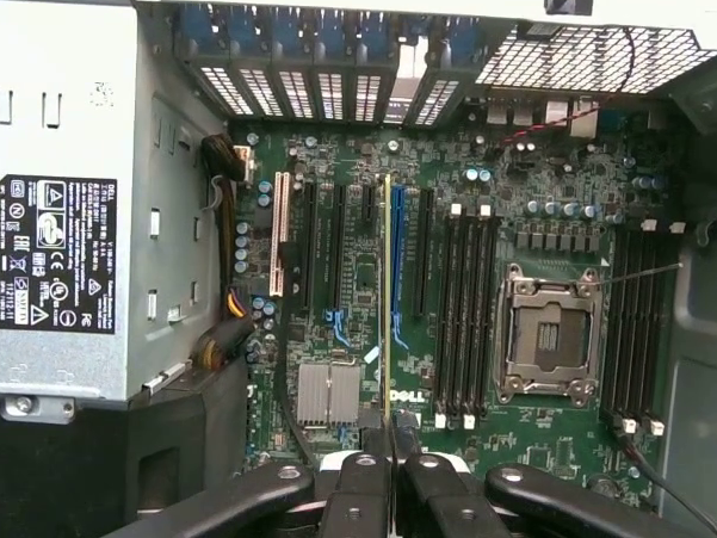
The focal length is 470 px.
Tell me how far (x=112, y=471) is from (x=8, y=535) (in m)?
0.053

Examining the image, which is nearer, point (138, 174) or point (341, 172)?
point (138, 174)

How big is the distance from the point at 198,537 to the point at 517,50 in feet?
0.852

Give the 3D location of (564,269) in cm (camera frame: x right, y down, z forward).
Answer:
(14.9, 0.0, 34.1)

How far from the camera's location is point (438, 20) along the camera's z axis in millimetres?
217

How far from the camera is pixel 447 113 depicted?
0.981ft

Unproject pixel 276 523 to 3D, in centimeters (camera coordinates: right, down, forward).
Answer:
(-1.7, 5.1, 9.2)

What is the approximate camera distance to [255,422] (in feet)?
1.122

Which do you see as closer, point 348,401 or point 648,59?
point 648,59

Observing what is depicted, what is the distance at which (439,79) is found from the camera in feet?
0.790

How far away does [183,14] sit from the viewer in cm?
21.3

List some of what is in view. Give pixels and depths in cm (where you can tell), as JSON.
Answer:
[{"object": "socket", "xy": [549, 333], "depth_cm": 34.0}, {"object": "power supply", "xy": [60, 226], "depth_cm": 19.0}, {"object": "ram", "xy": [387, 297]}]

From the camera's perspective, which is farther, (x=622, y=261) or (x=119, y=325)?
(x=622, y=261)

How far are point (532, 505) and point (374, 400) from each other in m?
0.256

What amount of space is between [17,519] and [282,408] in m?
0.169

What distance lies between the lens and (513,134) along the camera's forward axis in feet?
1.096

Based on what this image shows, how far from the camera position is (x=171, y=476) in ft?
0.697

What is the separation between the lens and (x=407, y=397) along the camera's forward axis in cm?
34.2
